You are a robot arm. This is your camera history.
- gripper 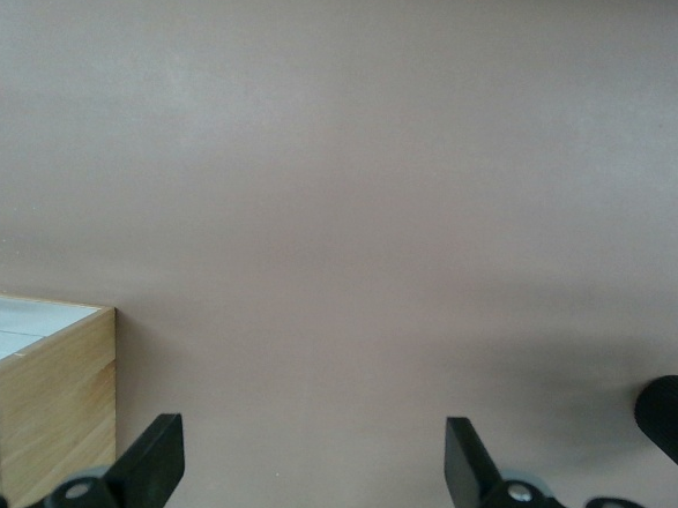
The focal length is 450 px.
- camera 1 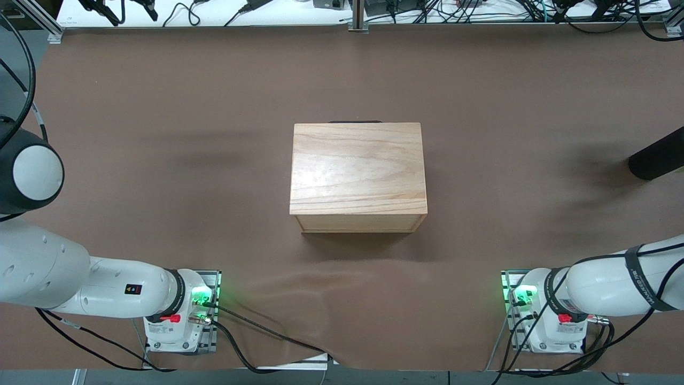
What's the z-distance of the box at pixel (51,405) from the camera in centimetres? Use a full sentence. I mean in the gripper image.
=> The camera sees the box at pixel (51,405) at a depth of 49.2cm.
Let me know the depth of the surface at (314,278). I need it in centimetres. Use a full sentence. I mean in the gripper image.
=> The range from the camera to the surface at (314,278) is 57.3cm.
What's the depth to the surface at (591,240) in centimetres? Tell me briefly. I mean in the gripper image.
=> The scene depth at the surface at (591,240) is 54.1cm.
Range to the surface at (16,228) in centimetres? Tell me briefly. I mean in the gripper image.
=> The surface at (16,228) sits 58.8cm from the camera.
